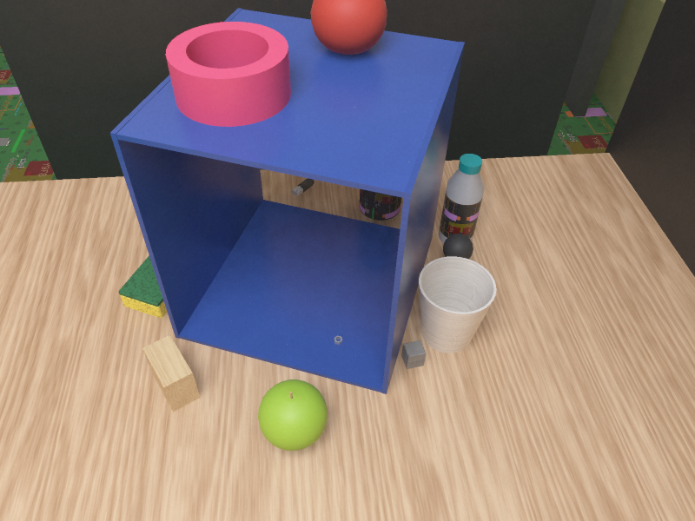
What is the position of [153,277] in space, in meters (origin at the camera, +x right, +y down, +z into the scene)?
(-0.257, 0.022, 0.786)

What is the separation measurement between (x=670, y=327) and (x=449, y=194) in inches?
13.35

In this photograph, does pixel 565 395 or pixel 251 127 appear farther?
pixel 565 395

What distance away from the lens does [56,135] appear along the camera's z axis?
1186mm

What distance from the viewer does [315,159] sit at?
0.51 meters

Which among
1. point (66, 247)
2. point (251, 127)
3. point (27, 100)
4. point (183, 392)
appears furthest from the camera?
point (27, 100)

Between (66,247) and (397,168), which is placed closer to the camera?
(397,168)

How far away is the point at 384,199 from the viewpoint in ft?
2.88

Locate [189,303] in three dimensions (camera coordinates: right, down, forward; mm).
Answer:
(-203, 55, 761)

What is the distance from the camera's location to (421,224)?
652mm

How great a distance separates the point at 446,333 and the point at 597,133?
1764 millimetres

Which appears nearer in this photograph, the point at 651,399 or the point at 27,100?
the point at 651,399

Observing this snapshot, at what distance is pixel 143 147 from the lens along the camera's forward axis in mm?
581

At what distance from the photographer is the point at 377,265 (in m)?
0.84

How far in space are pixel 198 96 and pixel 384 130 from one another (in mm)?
170

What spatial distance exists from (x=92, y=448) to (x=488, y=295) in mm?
482

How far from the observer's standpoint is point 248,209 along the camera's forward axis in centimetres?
88.8

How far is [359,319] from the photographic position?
30.50 inches

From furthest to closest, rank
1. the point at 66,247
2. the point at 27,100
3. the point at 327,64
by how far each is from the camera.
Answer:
the point at 27,100
the point at 66,247
the point at 327,64

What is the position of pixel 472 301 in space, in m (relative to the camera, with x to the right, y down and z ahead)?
(0.158, 0.052, 0.752)

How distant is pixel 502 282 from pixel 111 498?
1.819ft

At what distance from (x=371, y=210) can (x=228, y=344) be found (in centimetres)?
30.2

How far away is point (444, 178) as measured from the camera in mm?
993
